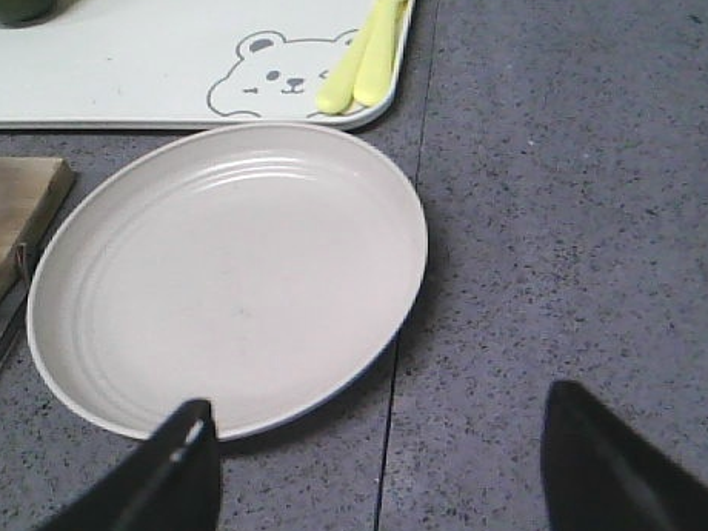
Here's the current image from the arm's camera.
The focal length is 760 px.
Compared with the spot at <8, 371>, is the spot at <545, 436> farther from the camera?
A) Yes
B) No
B
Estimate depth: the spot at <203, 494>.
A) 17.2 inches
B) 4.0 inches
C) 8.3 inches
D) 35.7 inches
B
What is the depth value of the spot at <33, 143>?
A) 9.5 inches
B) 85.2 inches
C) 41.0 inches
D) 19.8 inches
D
